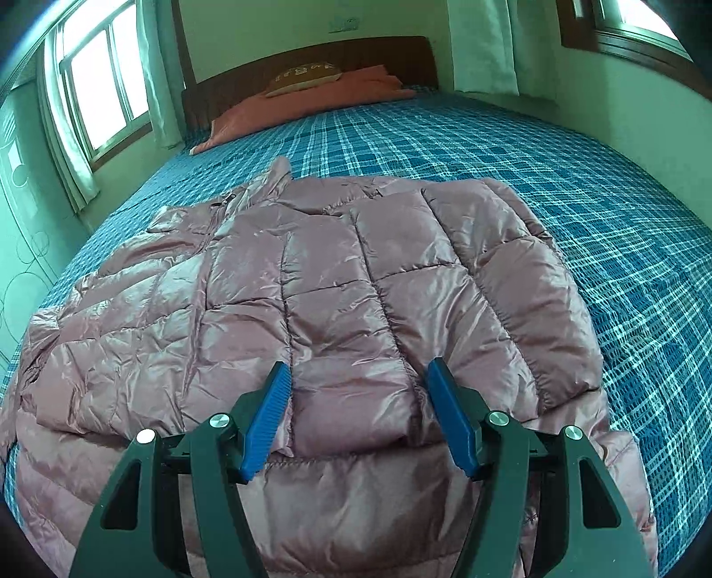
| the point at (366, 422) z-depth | 10.3cm. |
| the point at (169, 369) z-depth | 12.2cm. |
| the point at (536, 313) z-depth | 11.8cm. |
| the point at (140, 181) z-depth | 143.0cm. |
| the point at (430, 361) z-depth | 11.9cm. |
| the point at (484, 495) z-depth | 4.7cm. |
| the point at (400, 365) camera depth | 11.9cm. |
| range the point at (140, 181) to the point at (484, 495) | 239.3cm. |
